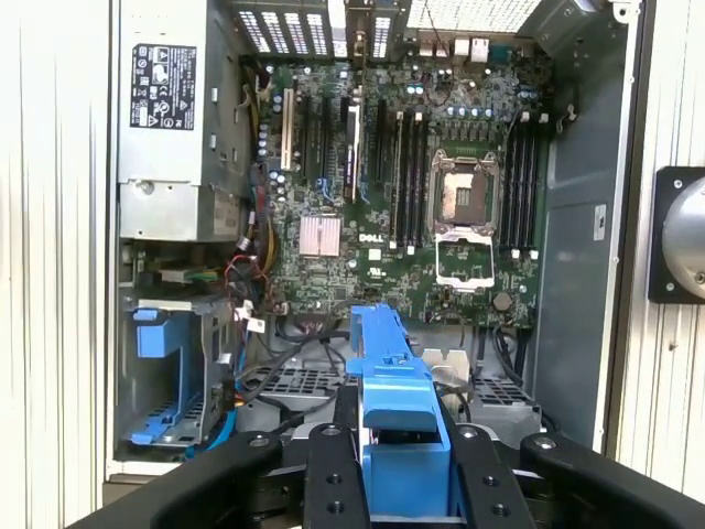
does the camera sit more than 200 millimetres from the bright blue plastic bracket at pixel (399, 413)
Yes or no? no
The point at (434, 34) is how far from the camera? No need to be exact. about 444 millimetres
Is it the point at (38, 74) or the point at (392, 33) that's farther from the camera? the point at (38, 74)
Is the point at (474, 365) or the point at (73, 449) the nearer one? the point at (73, 449)
